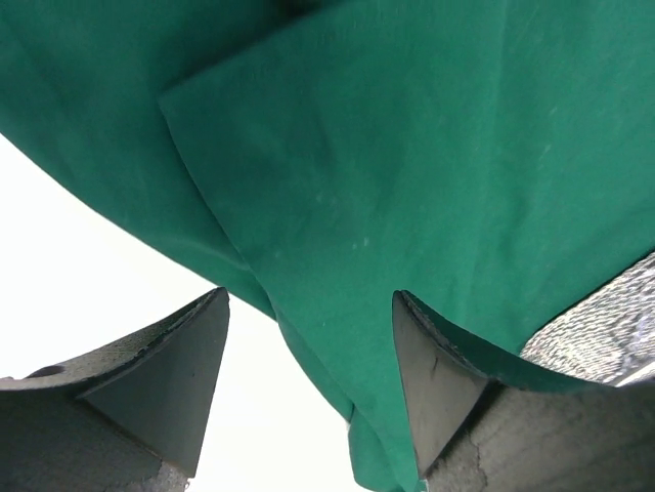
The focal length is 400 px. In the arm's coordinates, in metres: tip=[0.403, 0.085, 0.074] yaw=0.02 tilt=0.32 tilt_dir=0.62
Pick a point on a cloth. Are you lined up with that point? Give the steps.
Cloth: pixel (340, 156)
Going straight down, the gripper lands at: (288, 221)
Offset right in the image: about 0.025 m
Offset up in the image: about 0.029 m
Image right, in the arm's axes = (cos(yaw), sin(yaw)) = (cos(0.02), sin(0.02)) = (1.000, 0.020)
Image up, in the arm's axes = (-sin(yaw), cos(yaw)) = (-0.020, 1.000)
Move = offset right * image right + offset up * image up = 0.025 * (1.000, 0.020) + 0.029 * (-0.020, 1.000) = (0.024, 0.030) m
Goal = tip + move = (0.403, 0.085) + (0.024, 0.030) = (0.427, 0.115) m
Distance to move = sqrt(0.024^2 + 0.030^2) = 0.038 m
Lined up (within 0.02 m)? 0.038 >= 0.02, so no
